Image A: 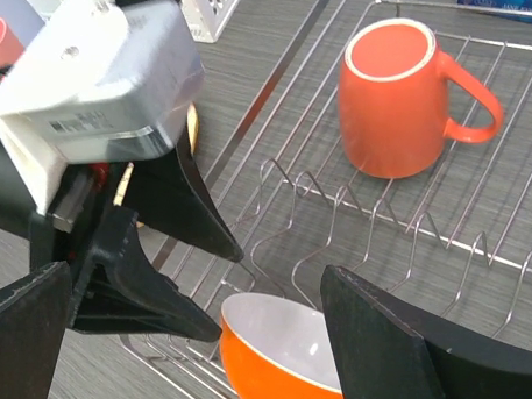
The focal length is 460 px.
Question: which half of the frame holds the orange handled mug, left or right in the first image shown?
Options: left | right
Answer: right

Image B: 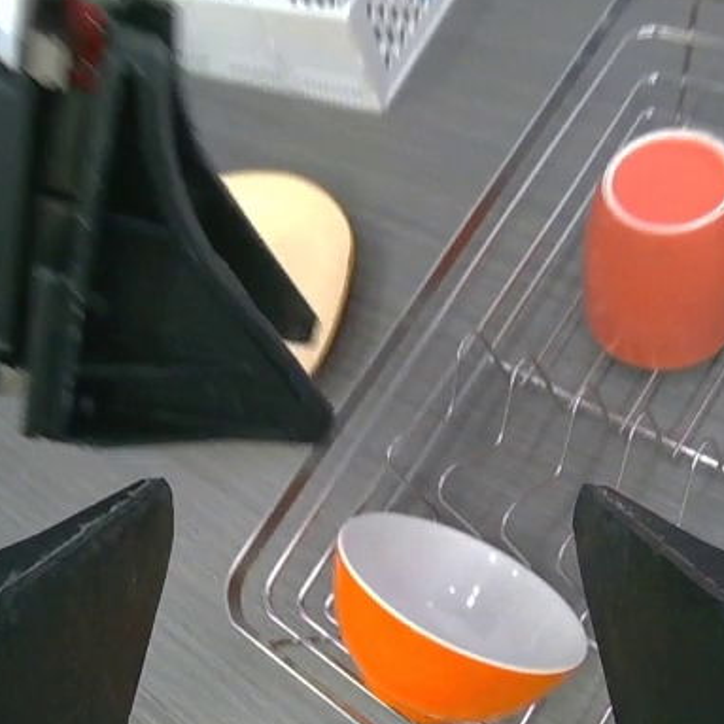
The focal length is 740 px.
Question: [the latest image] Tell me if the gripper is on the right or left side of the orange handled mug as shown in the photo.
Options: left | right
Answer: left

